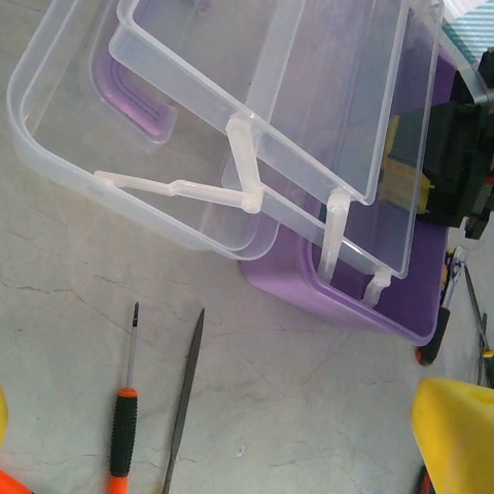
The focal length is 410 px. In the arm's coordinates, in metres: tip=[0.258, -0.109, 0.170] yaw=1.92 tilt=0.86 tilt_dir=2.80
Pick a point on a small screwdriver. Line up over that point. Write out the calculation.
Small screwdriver: at (125, 419)
Where the gripper would land: (38, 354)
Error right in the picture: about 0.046 m
Error up in the picture: about -0.037 m
Picture right, in the arm's axes = (cos(yaw), sin(yaw)) = (cos(1.92), sin(1.92)) = (-0.342, 0.940)
Picture up, in the arm's axes = (-sin(yaw), cos(yaw)) = (-0.940, -0.342)
Move = error right * picture right + error up * picture up = 0.046 * (-0.342, 0.940) + (-0.037) * (-0.940, -0.342) = (0.019, 0.056) m
Target = tip + move = (0.258, -0.109) + (0.019, 0.056) = (0.277, -0.053) m
Length of the move = sqrt(0.019^2 + 0.056^2) = 0.059 m
Lined up to begin with (within 0.02 m)? 0.059 >= 0.02, so no
